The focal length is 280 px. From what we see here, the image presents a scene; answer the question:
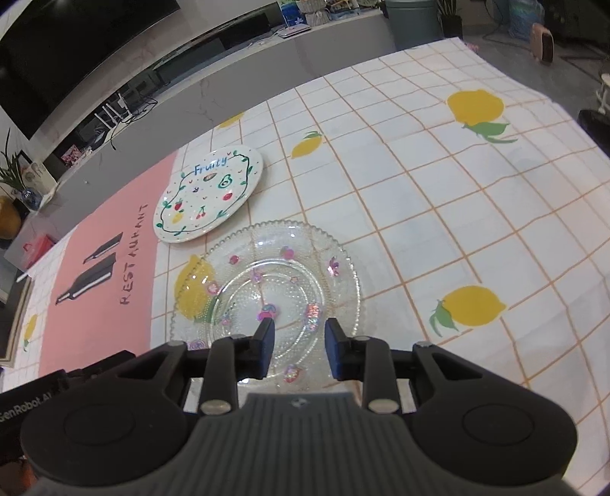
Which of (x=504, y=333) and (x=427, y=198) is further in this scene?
(x=427, y=198)

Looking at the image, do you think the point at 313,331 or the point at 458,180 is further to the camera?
the point at 458,180

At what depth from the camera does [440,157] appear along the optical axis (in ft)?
0.744

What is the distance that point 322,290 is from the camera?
19.9 centimetres

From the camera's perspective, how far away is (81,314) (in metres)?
0.289

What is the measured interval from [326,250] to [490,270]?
0.121m

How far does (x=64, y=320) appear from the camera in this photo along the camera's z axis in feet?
0.985

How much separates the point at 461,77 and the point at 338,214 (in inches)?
11.49

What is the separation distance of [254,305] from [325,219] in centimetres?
8.9

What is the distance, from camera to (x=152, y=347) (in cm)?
22.2

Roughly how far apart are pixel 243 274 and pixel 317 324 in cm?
7.8

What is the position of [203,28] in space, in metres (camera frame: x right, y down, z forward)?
(-0.500, -1.168, 1.049)

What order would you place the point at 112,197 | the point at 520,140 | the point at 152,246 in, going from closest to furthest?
1. the point at 520,140
2. the point at 152,246
3. the point at 112,197

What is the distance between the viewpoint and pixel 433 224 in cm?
19.5

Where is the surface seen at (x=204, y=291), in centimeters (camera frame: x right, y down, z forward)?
(-8.3, 3.0, 23.4)

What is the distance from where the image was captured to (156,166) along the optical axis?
16.70 inches

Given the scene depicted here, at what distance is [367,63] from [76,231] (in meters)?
0.619

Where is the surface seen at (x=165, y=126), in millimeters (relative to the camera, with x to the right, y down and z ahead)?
(-674, -648, 1204)

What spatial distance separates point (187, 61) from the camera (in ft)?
3.973

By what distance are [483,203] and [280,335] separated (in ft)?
0.602

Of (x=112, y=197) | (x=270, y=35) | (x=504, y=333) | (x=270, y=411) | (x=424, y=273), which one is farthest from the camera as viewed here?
(x=270, y=35)

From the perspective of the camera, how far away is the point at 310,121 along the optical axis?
1.062 ft
